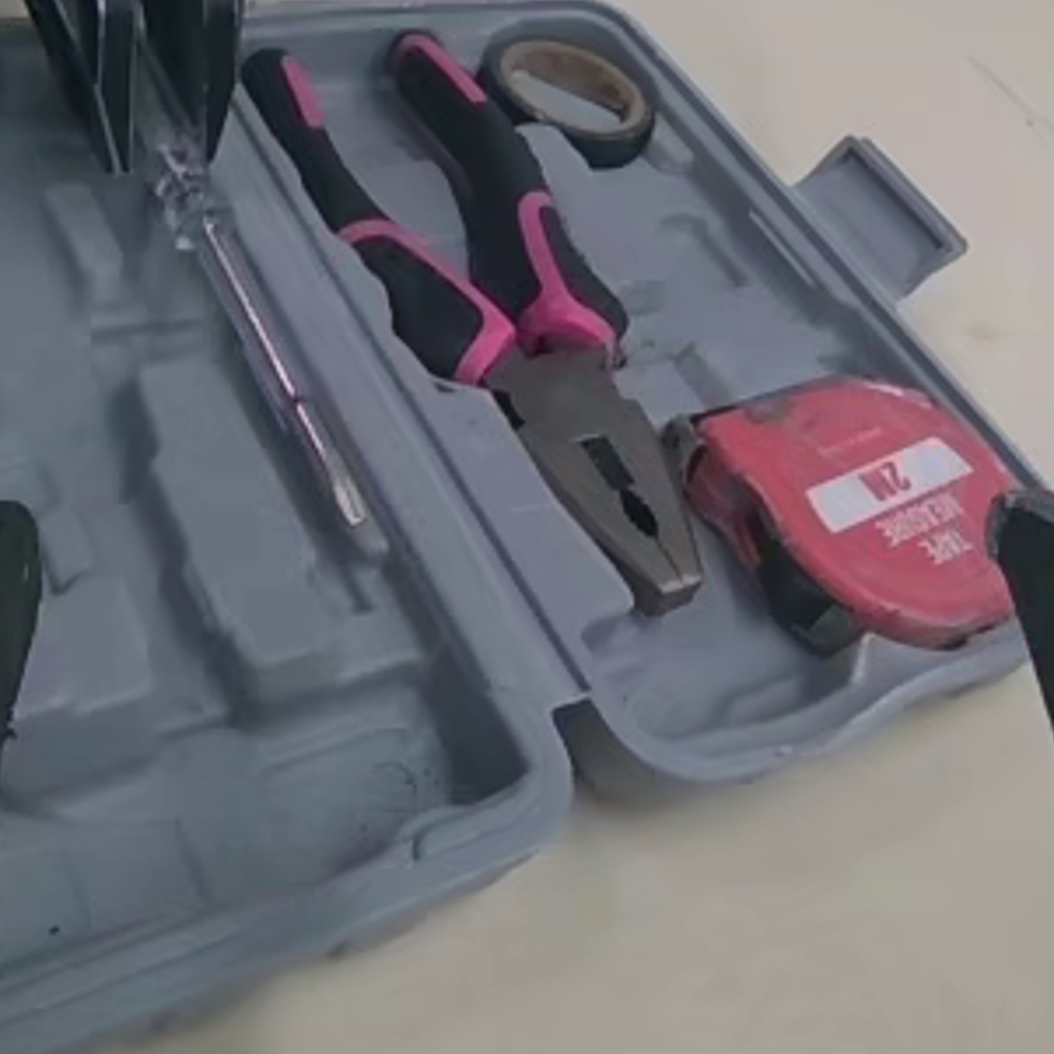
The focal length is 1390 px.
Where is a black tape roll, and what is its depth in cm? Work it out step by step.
Pixel: (523, 61)
Edges: (493, 49), (647, 140)
Apparent size = √((647 − 493)² + (140 − 49)²) = 179 px
Actual size ≈ 4.5 cm
Distance = focal length × actual size / apparent size = 1390 × 4.5 / 179 = 34.9 cm
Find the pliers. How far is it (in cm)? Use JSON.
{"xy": [534, 330], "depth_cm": 27.4}
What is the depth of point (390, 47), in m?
0.337
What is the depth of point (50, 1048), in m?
0.172
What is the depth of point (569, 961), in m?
0.212
